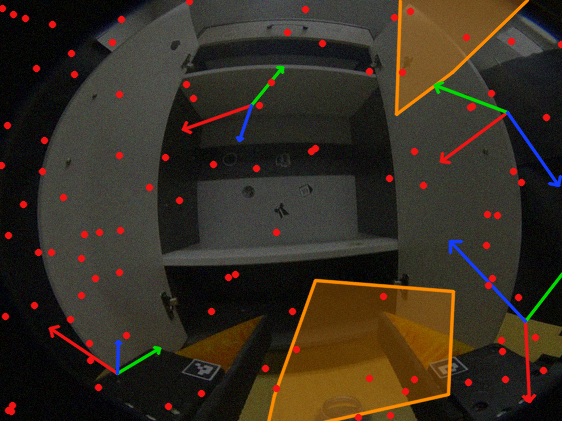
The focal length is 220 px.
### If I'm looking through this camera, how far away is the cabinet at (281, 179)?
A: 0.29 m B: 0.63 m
B: 0.63 m

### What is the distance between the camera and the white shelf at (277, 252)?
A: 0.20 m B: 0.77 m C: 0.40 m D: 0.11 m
C: 0.40 m

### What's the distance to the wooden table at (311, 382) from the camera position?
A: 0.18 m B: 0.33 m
B: 0.33 m

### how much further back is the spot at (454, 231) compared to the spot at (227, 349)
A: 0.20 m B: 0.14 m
B: 0.14 m

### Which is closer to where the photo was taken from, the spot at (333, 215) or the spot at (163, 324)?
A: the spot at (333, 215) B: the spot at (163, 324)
B: the spot at (163, 324)

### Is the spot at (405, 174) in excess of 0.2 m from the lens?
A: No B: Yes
B: Yes

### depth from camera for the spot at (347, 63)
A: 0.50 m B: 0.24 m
A: 0.50 m

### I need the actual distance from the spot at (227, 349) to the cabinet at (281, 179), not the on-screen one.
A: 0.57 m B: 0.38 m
A: 0.57 m

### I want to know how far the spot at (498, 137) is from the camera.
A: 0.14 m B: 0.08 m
A: 0.14 m

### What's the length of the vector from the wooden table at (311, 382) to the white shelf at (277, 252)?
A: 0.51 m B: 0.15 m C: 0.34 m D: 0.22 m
C: 0.34 m

